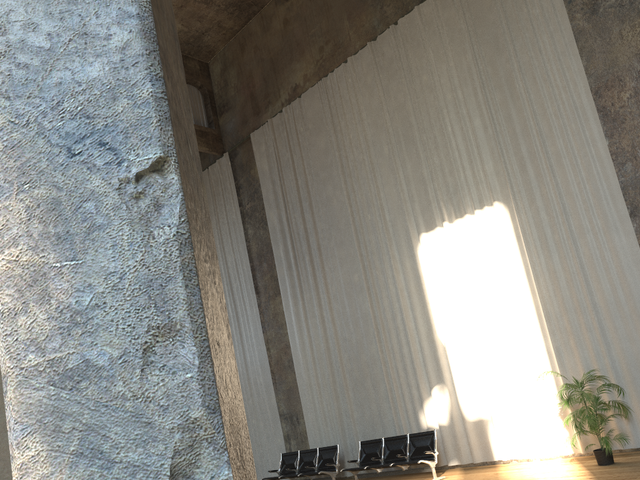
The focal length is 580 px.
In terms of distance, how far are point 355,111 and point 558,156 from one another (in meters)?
4.63

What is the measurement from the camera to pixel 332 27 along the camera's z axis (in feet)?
44.3

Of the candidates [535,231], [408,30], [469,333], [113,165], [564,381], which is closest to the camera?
[113,165]

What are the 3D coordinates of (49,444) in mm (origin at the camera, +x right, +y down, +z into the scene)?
(-406, 306, 838)

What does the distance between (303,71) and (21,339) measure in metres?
13.8

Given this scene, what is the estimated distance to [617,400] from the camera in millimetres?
8446

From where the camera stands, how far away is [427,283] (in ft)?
36.2

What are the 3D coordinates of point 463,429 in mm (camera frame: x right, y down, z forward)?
(2630, 3454, 10226)

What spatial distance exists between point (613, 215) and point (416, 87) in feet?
15.0

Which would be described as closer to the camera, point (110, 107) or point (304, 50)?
point (110, 107)

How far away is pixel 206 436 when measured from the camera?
0.85 meters

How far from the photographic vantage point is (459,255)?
10597 millimetres

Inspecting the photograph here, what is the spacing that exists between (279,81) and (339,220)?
4179 mm

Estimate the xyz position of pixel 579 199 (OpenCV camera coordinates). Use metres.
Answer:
(4.08, -0.62, 9.17)

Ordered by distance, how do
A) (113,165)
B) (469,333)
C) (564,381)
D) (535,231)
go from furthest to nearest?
(469,333) → (535,231) → (564,381) → (113,165)

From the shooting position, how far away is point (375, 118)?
1222cm

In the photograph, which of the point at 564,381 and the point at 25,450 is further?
the point at 564,381

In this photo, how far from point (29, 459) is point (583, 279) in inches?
366

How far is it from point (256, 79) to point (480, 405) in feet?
32.2

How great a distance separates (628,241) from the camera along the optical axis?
8616 mm

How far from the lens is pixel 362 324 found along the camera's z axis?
12.0 m

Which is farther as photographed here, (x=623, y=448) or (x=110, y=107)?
(x=623, y=448)

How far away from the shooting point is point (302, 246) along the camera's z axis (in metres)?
13.5
